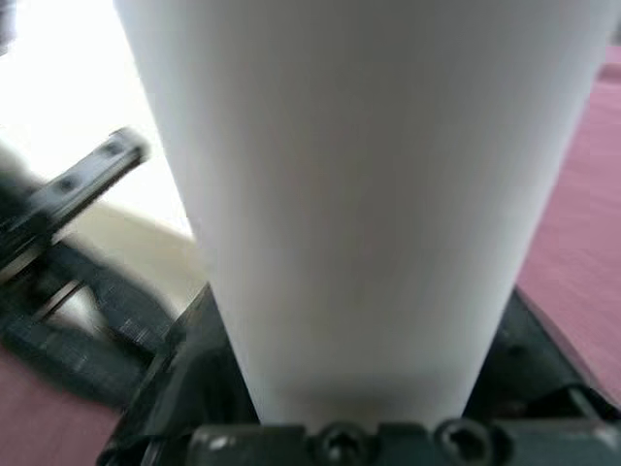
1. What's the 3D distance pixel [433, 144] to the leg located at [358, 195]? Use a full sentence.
Taking depth into account, pixel [433, 144] and the leg located at [358, 195] are 1.0 centimetres apart.
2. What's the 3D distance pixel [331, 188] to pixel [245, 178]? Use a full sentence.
Taking depth into account, pixel [331, 188] and pixel [245, 178] are 1.1 centimetres apart.
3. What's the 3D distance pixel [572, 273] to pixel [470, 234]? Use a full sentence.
Taking depth into account, pixel [572, 273] and pixel [470, 234] are 19.0 centimetres apart.
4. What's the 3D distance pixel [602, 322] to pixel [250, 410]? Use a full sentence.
Taking depth into account, pixel [602, 322] and pixel [250, 410] are 17.9 centimetres apart.
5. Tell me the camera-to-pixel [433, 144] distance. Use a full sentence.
Looking through the camera, pixel [433, 144] is about 4.3 centimetres away.
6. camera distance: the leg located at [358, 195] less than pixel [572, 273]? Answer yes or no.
Yes
